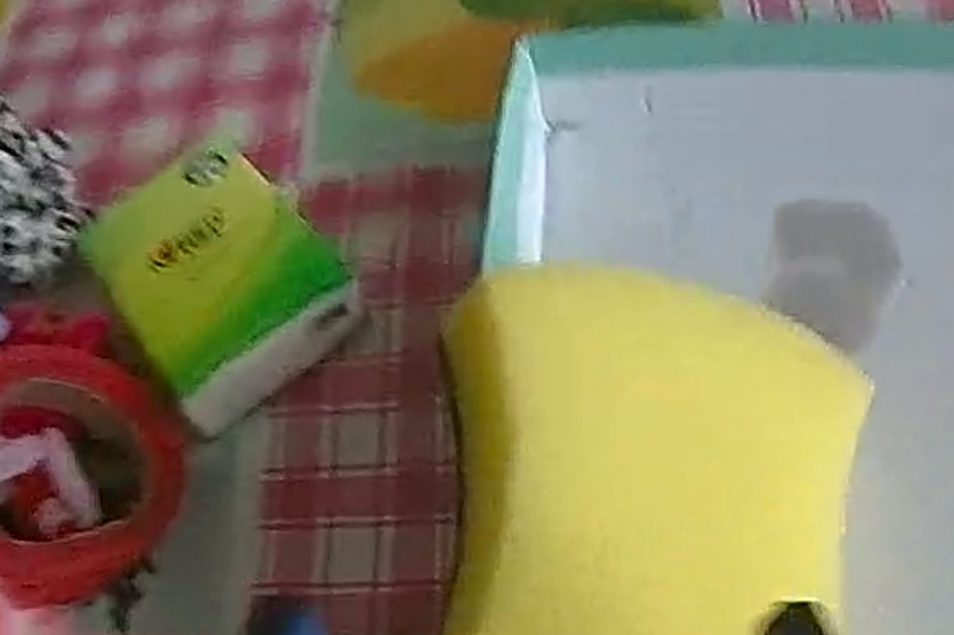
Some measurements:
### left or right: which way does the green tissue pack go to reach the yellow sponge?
right

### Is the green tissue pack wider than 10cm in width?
nope

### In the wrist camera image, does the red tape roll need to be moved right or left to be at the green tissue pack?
right

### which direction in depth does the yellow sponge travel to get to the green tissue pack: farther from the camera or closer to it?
farther

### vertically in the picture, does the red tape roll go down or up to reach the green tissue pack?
up

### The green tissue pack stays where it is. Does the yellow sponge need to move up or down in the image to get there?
up

